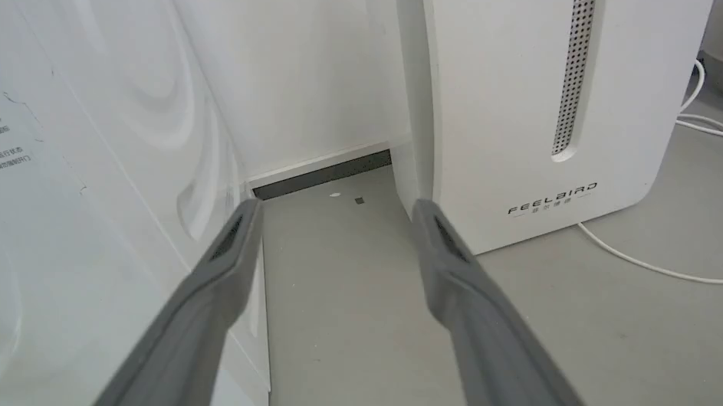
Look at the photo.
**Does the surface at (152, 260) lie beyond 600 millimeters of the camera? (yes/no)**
no

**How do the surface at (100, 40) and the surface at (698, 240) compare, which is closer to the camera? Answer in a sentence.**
It's the surface at (100, 40).

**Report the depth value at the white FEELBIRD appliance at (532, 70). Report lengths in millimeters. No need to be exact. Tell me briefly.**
442 millimeters, roughly.

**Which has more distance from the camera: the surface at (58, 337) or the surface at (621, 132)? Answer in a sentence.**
The surface at (621, 132), it's more distant.

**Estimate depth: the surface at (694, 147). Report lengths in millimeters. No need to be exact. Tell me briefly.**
786 millimeters from the camera.

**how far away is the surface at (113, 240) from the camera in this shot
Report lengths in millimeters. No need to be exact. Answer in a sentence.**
It's roughly 257 millimeters from the lens.

